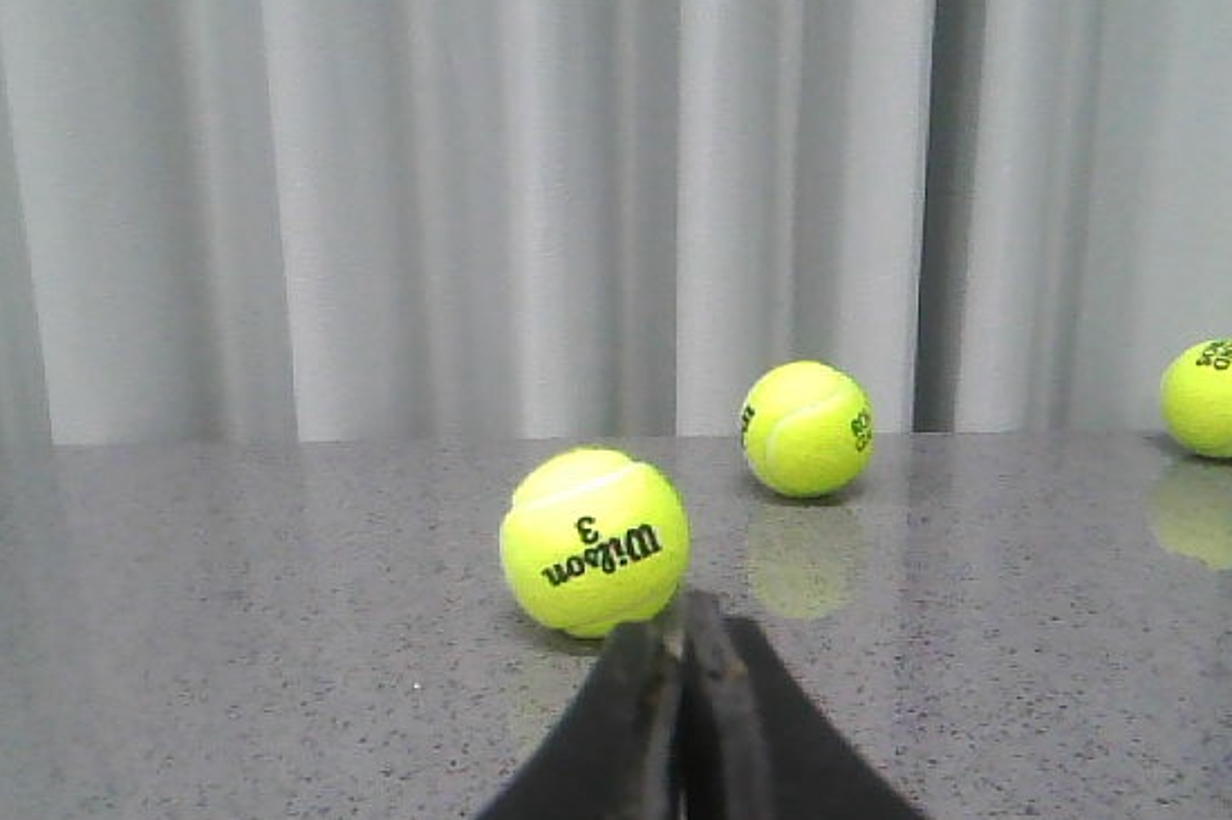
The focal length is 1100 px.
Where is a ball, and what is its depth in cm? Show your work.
Pixel: (594, 541)
Opposite edges: (504, 574), (682, 506)
Size in pixels = √((682 − 504)² + (574 − 506)²) = 191 px
Real size ≈ 6.7 cm
Depth = focal length × real size / size in pixels = 1100 × 6.7 / 191 = 38.6 cm
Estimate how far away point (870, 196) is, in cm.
64.6
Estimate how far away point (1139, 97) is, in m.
0.655
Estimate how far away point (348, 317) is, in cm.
66.7
